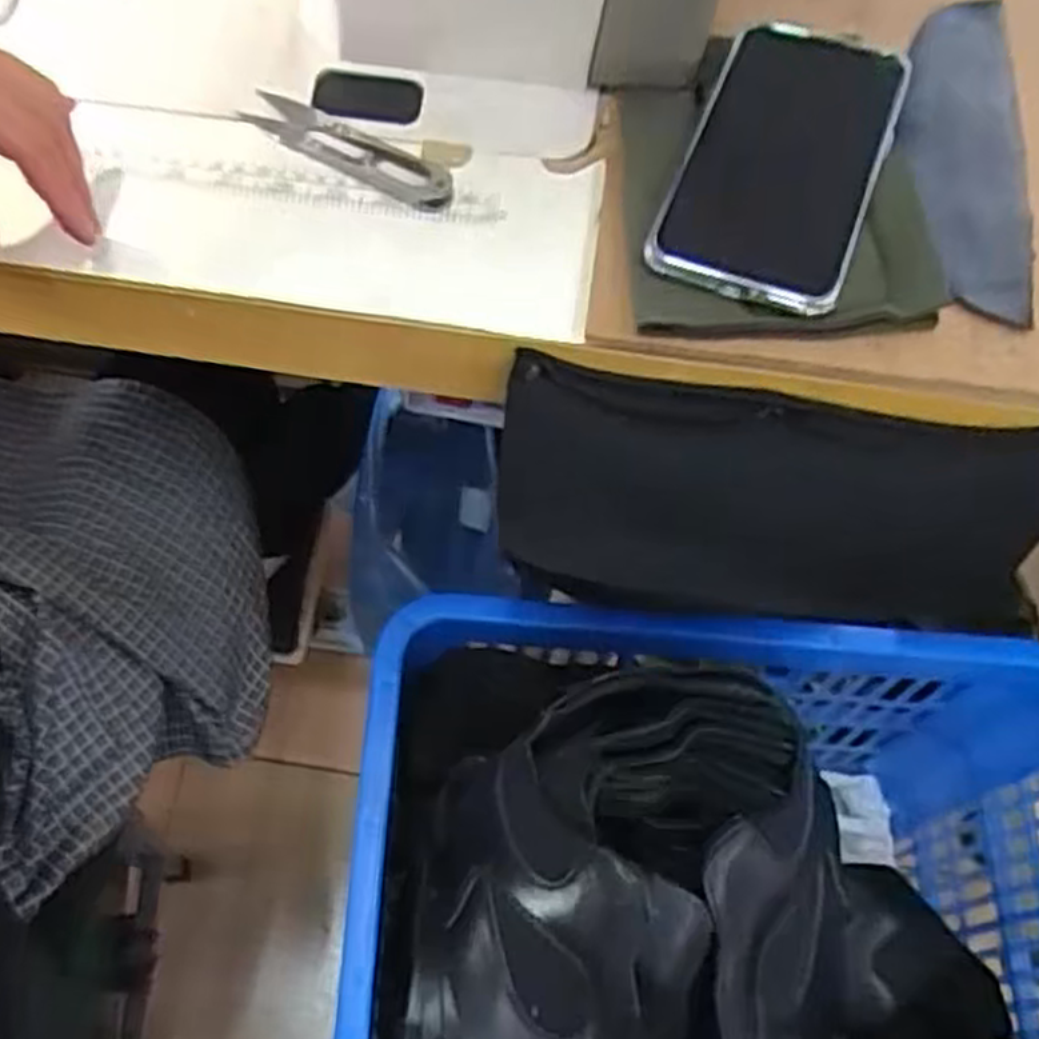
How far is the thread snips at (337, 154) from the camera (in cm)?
47.3
